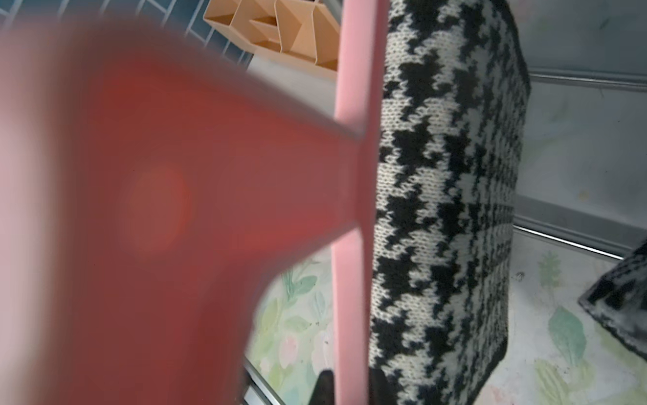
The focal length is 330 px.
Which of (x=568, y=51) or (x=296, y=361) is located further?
(x=296, y=361)

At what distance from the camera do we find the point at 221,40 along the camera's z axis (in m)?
0.658

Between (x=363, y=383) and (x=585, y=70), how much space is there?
43.9 cm

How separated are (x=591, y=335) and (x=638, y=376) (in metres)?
0.043

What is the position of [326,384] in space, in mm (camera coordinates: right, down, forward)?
(1, 41, 82)

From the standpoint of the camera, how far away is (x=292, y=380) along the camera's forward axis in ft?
1.535

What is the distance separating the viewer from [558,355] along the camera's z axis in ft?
1.053

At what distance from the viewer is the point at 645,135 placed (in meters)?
0.317

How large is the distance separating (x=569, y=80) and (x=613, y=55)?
4.6cm

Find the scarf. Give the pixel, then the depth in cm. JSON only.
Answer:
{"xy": [443, 174], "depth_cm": 15.1}

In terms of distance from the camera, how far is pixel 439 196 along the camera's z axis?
151mm

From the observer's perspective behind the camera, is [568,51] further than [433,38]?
Yes

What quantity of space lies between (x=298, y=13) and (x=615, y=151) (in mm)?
437

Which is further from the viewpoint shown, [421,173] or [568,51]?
[568,51]

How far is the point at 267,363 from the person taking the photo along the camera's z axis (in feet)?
1.618

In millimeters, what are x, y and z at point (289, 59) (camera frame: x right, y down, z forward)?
(-54, -218, 539)

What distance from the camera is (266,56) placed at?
601 mm

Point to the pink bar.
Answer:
(360,92)

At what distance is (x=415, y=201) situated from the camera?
15.2 cm
